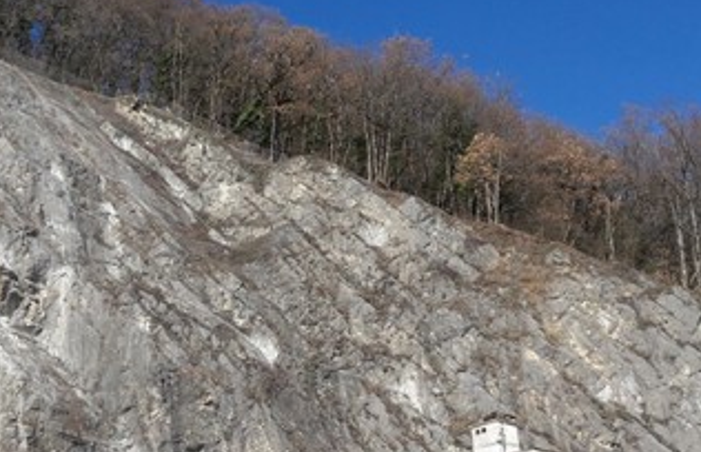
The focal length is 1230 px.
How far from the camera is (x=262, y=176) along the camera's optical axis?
57274 millimetres

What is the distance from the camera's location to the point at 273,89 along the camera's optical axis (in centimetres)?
6782

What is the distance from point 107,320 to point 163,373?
264 cm

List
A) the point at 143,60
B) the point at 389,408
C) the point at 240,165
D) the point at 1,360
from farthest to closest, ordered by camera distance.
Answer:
1. the point at 143,60
2. the point at 240,165
3. the point at 389,408
4. the point at 1,360

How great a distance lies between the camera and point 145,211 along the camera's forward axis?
157ft

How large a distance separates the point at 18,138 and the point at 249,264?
10382 millimetres

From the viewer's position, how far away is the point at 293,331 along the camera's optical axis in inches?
1848

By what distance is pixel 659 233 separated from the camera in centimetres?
6998

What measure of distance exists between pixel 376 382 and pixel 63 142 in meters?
15.4

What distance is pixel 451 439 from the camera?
151 ft

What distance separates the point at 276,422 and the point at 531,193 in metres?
31.3

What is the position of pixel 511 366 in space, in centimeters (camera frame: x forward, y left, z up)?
(5060, -658, -578)

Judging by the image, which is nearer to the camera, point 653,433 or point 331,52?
point 653,433

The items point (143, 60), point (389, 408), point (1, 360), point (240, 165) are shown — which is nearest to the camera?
point (1, 360)

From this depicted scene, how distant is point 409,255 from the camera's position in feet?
180

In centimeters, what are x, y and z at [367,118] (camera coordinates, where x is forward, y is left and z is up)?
(6806, -90, 591)

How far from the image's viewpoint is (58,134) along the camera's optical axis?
48.7m

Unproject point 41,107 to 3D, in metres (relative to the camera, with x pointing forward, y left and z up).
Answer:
(49.89, 12.63, 4.85)

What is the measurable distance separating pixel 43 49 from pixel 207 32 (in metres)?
9.33

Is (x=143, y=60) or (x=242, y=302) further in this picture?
(x=143, y=60)

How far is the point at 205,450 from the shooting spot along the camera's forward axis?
38563mm

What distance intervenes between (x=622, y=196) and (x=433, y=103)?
39.4ft

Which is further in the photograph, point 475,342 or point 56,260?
point 475,342
